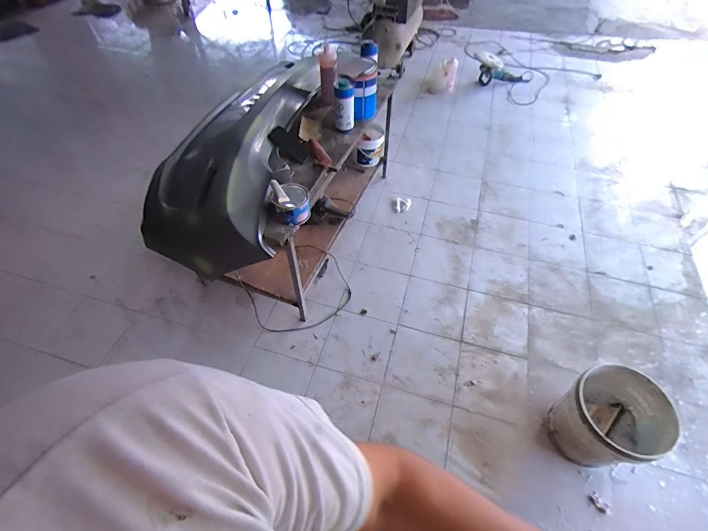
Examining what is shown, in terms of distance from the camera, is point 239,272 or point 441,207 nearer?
point 239,272

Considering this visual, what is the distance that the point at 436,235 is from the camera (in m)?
2.068

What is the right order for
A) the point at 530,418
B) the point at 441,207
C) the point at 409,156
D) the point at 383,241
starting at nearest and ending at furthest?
the point at 530,418 < the point at 383,241 < the point at 441,207 < the point at 409,156

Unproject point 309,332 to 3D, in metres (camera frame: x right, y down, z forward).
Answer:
(-0.207, 0.312, 1.681)

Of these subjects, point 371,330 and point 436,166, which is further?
point 436,166

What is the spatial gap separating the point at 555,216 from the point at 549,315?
27.71 inches

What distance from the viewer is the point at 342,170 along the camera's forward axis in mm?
2119

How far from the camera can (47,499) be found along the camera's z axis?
133 millimetres

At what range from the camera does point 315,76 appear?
1.687 m

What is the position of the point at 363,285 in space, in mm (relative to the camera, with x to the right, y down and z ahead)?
(47, 103, 1848)

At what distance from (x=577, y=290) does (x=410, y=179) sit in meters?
1.167

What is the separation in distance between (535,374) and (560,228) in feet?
3.132

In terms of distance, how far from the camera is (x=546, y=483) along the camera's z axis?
134.3cm

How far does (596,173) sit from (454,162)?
933 millimetres

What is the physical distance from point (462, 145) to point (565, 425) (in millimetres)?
1882

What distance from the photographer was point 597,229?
6.787ft

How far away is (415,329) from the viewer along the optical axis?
1711mm

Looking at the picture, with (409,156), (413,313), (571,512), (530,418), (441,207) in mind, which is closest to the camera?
(571,512)

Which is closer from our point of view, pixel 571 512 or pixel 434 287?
pixel 571 512

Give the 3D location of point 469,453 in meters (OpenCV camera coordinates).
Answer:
(0.438, 0.711, 1.365)

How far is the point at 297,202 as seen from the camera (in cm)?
122.7

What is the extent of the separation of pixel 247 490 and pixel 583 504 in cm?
159.5

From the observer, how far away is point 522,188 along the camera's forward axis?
7.367 ft
